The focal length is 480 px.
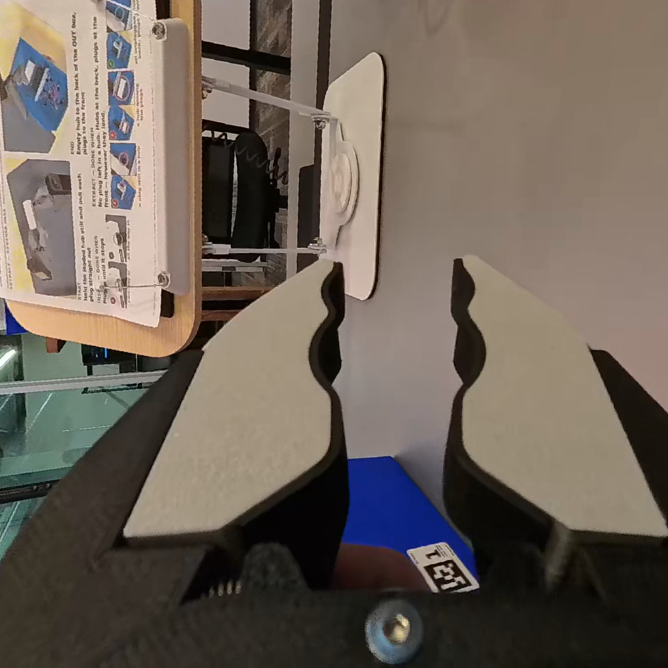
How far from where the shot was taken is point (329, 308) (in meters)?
0.105

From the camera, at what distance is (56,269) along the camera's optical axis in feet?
1.599

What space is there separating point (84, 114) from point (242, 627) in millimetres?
487

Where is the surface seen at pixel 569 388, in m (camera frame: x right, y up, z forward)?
(0.042, -0.009, 0.079)

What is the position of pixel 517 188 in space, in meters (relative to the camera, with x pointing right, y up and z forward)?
(0.105, 0.083, 0.250)

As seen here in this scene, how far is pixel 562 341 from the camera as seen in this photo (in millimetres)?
89

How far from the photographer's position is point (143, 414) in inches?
3.35

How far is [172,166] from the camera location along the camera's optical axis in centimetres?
38.9

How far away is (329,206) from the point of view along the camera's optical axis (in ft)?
1.752

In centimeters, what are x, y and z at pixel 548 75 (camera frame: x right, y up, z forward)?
(11.2, 13.4, 22.3)

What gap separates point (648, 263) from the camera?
179 mm

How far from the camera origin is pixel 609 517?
0.061 m

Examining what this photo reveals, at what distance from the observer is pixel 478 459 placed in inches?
2.77
